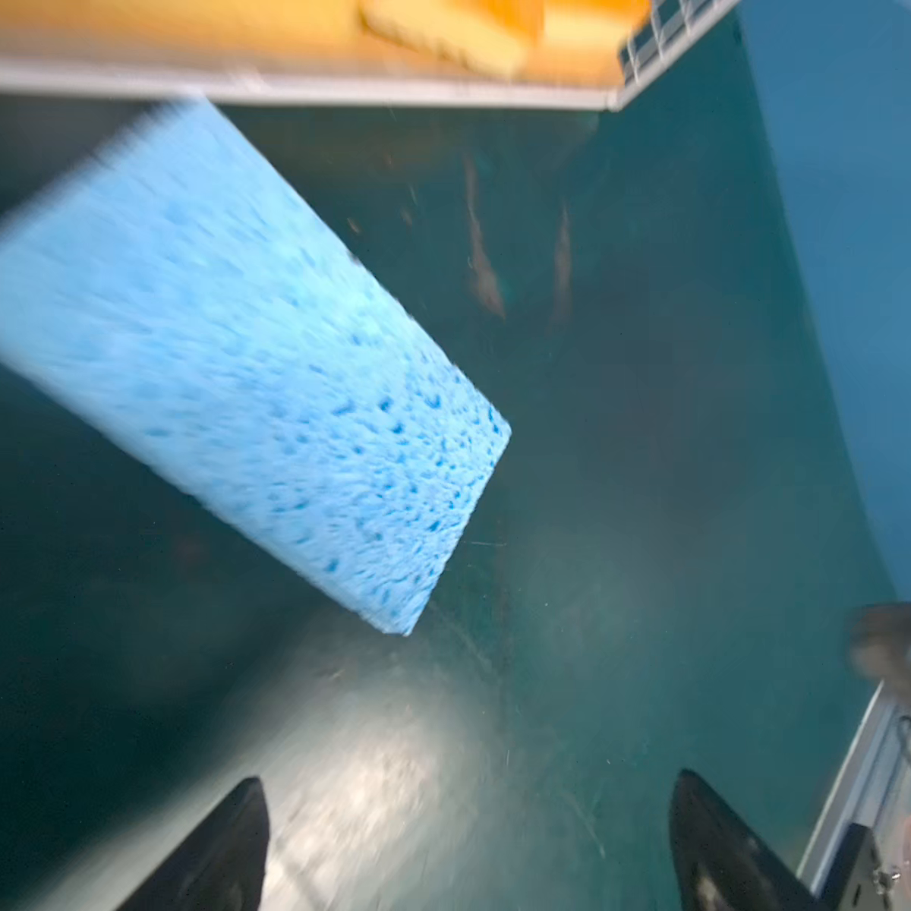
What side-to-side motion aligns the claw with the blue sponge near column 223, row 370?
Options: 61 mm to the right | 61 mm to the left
61 mm to the left

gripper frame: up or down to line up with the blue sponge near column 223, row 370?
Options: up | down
up

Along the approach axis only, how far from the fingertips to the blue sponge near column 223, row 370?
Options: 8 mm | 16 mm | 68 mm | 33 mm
68 mm

